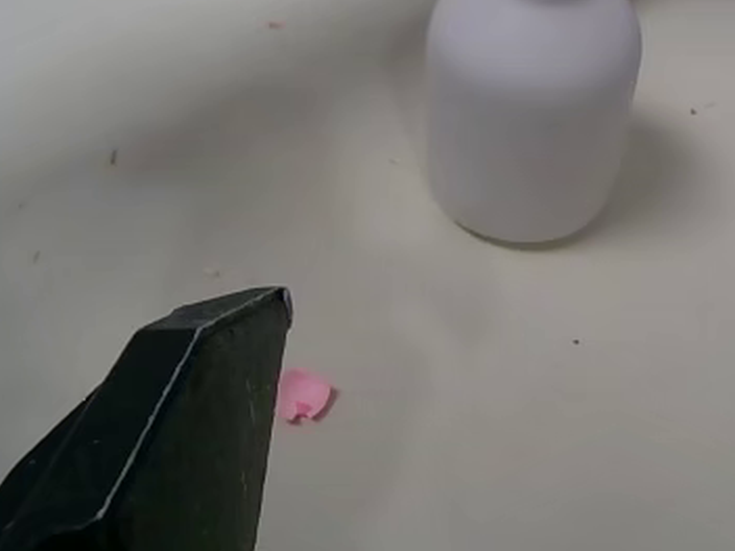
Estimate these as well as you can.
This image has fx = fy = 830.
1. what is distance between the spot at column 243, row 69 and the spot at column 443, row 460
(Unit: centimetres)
roughly 19.7 centimetres
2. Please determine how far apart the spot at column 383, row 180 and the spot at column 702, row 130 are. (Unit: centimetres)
roughly 13.7 centimetres
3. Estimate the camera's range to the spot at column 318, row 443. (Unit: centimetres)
roughly 25.8 centimetres
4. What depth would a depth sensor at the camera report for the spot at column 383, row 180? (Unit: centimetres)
roughly 32.1 centimetres
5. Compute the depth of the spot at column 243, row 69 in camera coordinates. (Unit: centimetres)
roughly 36.1 centimetres
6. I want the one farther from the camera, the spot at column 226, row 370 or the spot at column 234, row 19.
the spot at column 234, row 19
